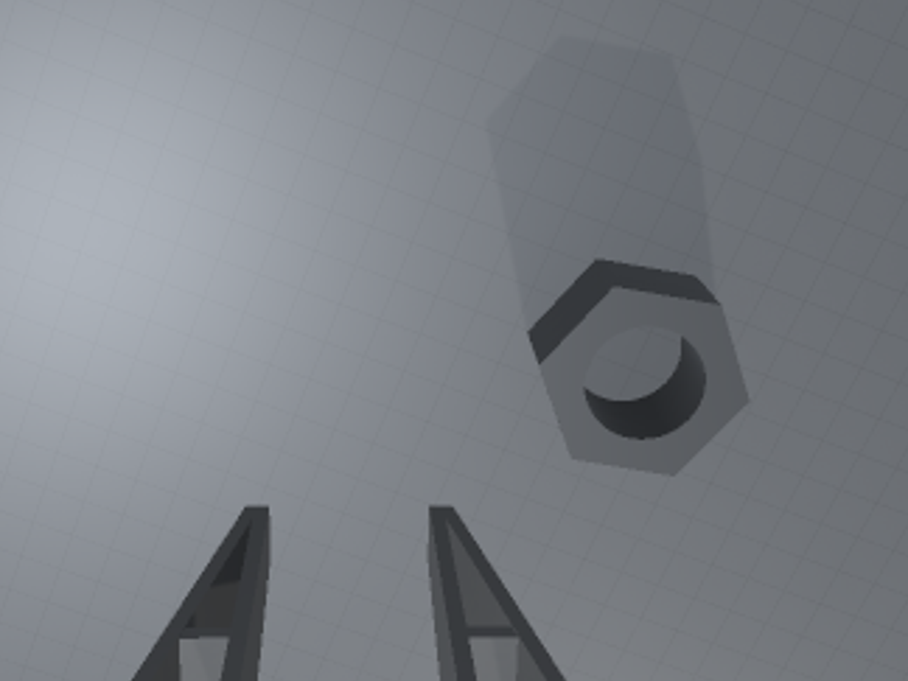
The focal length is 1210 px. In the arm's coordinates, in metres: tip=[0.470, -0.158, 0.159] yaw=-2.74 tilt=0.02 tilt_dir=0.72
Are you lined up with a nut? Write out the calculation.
Nut: at (654, 416)
Spot straight below the gripper: (361, 213)
Error right in the image: about 0.063 m
Error up in the image: about -0.042 m
Image right, in the arm's axes = (cos(yaw), sin(yaw)) = (cos(-2.74), sin(-2.74)) = (-0.920, -0.391)
Image up, in the arm's axes = (-sin(yaw), cos(yaw)) = (0.391, -0.920)
Move = error right * image right + error up * image up = 0.063 * (-0.920, -0.391) + (-0.042) * (0.391, -0.920) = (-0.074, 0.014) m
Target = tip + move = (0.470, -0.158) + (-0.074, 0.014) = (0.396, -0.144) m
Distance to move = sqrt((-0.074)^2 + 0.014^2) = 0.075 m
Lined up (within 0.02 m)? 0.075 >= 0.02, so no
